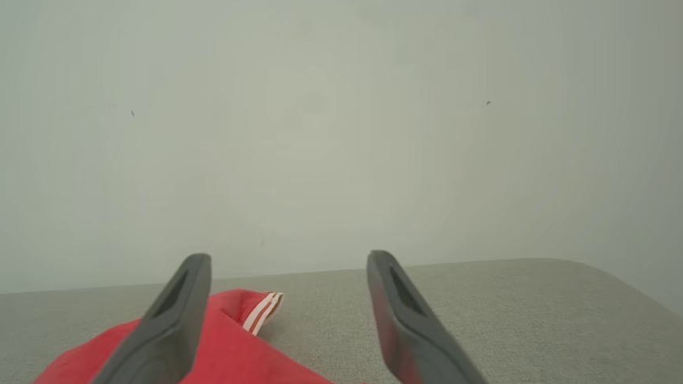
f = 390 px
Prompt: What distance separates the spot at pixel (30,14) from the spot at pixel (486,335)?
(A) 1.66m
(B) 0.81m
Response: B

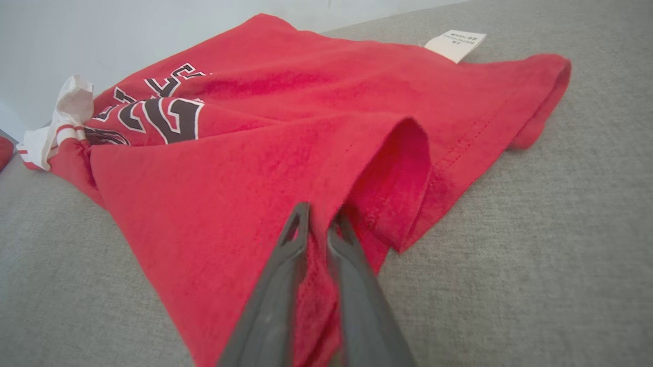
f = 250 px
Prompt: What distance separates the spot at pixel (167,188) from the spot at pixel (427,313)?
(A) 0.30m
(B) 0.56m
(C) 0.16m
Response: C

